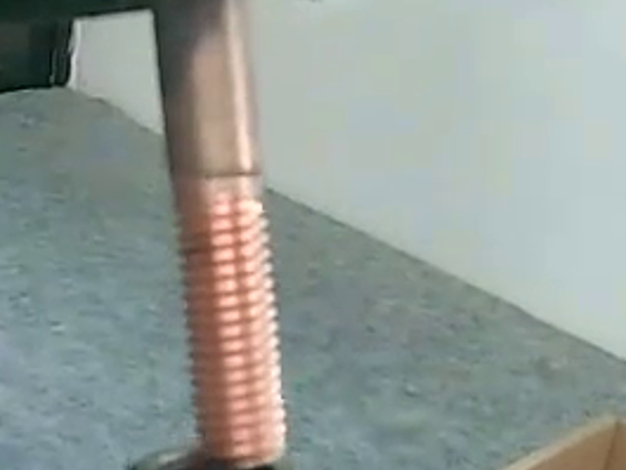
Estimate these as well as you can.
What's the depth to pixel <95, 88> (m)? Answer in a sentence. Measured from the camera, pixel <95, 88> is 0.775 meters away.
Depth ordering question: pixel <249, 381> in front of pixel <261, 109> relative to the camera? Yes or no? Yes.
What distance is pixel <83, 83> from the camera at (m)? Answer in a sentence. The camera's distance to pixel <83, 83> comes out to 0.786 meters.
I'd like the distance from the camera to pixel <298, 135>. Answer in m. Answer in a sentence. Pixel <298, 135> appears at a camera distance of 0.645 meters.
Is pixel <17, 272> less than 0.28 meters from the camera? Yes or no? No.
